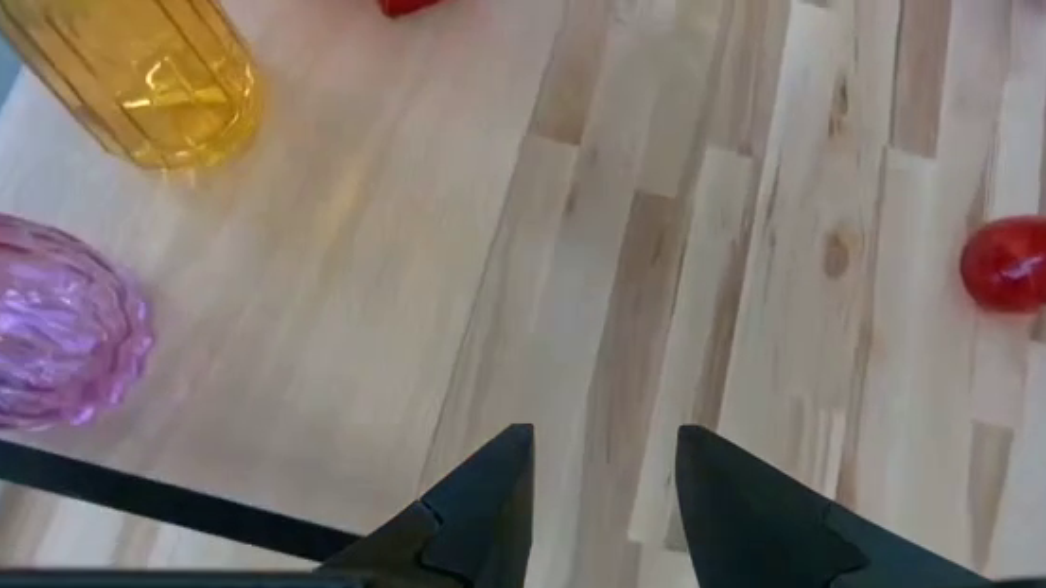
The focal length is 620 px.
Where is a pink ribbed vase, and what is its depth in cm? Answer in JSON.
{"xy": [52, 339], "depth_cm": 18.2}
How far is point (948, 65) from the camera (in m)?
0.48
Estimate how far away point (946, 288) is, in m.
0.44
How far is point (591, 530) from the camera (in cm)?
37.9
